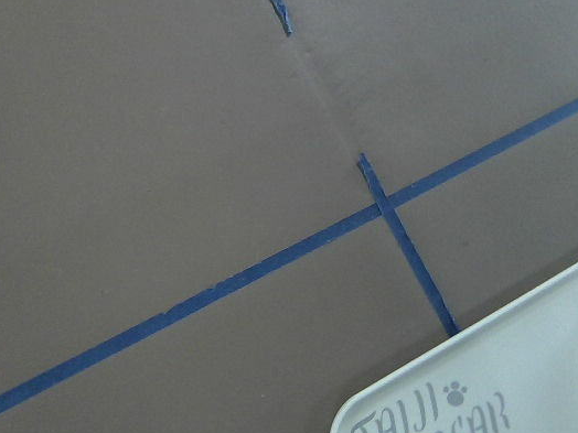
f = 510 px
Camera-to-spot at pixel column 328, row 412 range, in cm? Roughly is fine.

34 centimetres

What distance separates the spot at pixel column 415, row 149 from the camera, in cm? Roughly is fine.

38 centimetres

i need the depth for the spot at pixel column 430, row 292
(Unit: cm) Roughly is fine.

36 centimetres

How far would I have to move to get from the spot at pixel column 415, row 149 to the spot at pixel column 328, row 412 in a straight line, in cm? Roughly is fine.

20 centimetres

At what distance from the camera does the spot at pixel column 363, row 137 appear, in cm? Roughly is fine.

38 centimetres

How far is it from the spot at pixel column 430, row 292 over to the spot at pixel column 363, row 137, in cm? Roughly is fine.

12 centimetres

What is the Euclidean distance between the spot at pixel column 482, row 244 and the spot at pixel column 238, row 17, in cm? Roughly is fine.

25 centimetres

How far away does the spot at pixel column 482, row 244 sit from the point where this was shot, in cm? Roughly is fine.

38 centimetres

